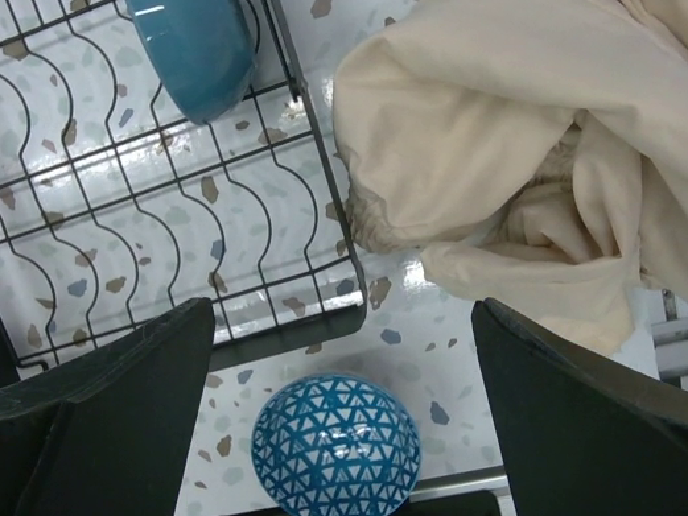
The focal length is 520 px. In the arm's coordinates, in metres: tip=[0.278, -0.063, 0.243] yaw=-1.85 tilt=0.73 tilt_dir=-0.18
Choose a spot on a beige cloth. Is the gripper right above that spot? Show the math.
Beige cloth: at (553, 24)
Where the gripper would land: (369, 226)
Offset right in the picture: about 0.091 m
Offset up in the picture: about 0.107 m
Picture right, in the arm's axes = (cos(yaw), sin(yaw)) = (cos(-1.85), sin(-1.85)) = (-0.276, -0.961)
Picture up, in the arm's axes = (-sin(yaw), cos(yaw)) = (0.961, -0.276)
Move = offset right * picture right + offset up * picture up = 0.091 * (-0.276, -0.961) + 0.107 * (0.961, -0.276) = (0.078, -0.117) m
Target = tip + move = (0.278, -0.063) + (0.078, -0.117) = (0.356, -0.180) m
Length of the move = sqrt(0.078^2 + (-0.117)^2) = 0.141 m
Lined up (within 0.02 m)? 0.141 >= 0.02, so no
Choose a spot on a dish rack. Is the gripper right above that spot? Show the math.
Dish rack: at (75, 209)
Where the gripper would land: (369, 226)
Offset right in the picture: about -0.228 m
Offset up in the picture: about 0.007 m
Picture right, in the arm's axes = (cos(yaw), sin(yaw)) = (cos(-1.85), sin(-1.85)) = (-0.276, -0.961)
Picture up, in the arm's axes = (-sin(yaw), cos(yaw)) = (0.961, -0.276)
Move = offset right * picture right + offset up * picture up = -0.228 * (-0.276, -0.961) + 0.007 * (0.961, -0.276) = (0.070, 0.217) m
Target = tip + move = (0.278, -0.063) + (0.070, 0.217) = (0.348, 0.154) m
Length of the move = sqrt(0.070^2 + 0.217^2) = 0.228 m
Lined up (within 0.02 m)? 0.228 >= 0.02, so no
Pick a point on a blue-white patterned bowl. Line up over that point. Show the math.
Blue-white patterned bowl: at (337, 442)
Where the gripper would land: (369, 226)
Offset right in the picture: about -0.026 m
Offset up in the picture: about -0.174 m
Picture right, in the arm's axes = (cos(yaw), sin(yaw)) = (cos(-1.85), sin(-1.85)) = (-0.276, -0.961)
Picture up, in the arm's axes = (-sin(yaw), cos(yaw)) = (0.961, -0.276)
Move = offset right * picture right + offset up * picture up = -0.026 * (-0.276, -0.961) + (-0.174) * (0.961, -0.276) = (-0.160, 0.073) m
Target = tip + move = (0.278, -0.063) + (-0.160, 0.073) = (0.118, 0.010) m
Length of the move = sqrt((-0.160)^2 + 0.073^2) = 0.176 m
Lined up before the move (within 0.02 m)? 0.176 >= 0.02, so no
